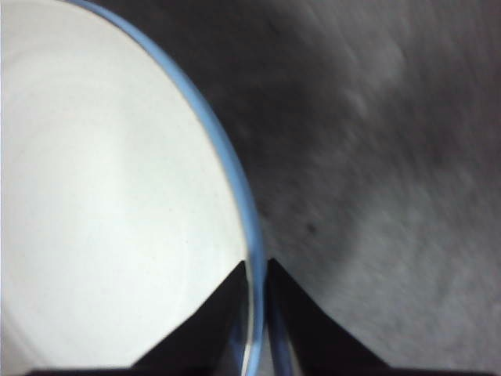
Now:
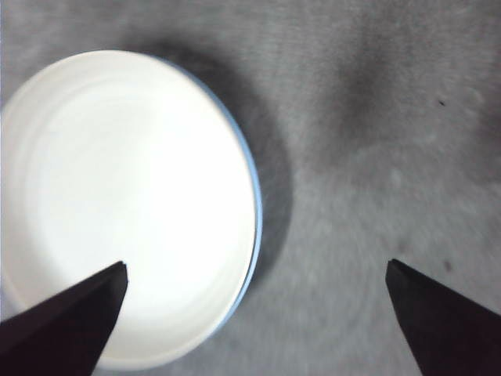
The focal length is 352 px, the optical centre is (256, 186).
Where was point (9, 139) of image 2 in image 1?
out of view
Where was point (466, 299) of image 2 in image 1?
on the gripper
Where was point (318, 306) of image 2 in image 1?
hidden
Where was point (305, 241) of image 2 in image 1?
hidden
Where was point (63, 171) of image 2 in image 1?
out of view
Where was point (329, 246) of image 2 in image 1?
hidden
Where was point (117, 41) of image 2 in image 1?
out of view
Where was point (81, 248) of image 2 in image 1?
out of view
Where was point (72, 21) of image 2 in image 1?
out of view
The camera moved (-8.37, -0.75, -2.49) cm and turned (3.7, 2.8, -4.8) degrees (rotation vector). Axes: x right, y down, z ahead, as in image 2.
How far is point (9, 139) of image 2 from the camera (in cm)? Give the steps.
Match in image 1: out of view, so can't triangulate
Estimated depth ≈ 26.9 cm
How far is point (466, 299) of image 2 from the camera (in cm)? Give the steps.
Match in image 1: it moves with the camera, so can't triangulate
Estimated depth ≈ 9.2 cm
